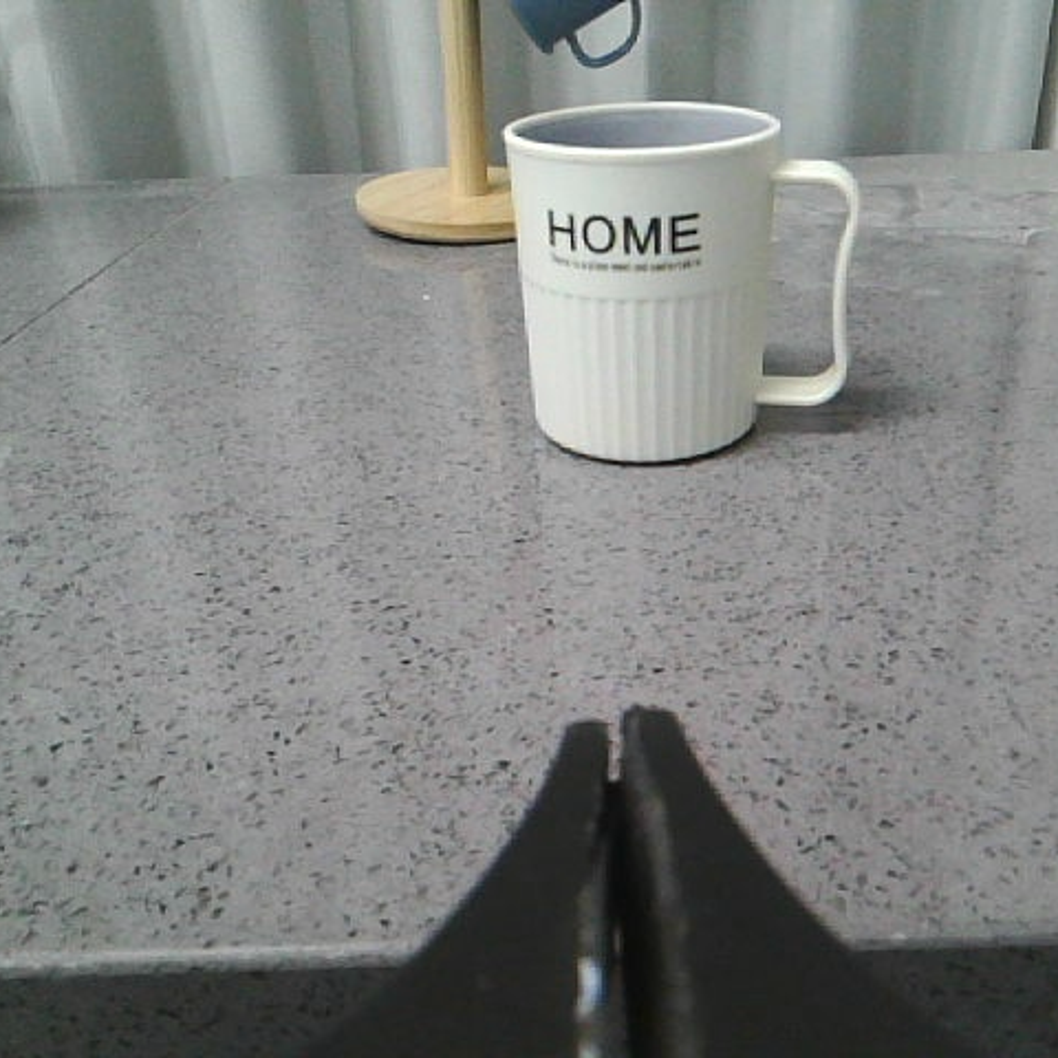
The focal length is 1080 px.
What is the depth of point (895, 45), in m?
0.732
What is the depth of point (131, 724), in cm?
24.1
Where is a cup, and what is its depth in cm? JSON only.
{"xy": [642, 285], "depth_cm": 31.3}
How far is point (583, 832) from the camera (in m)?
0.087
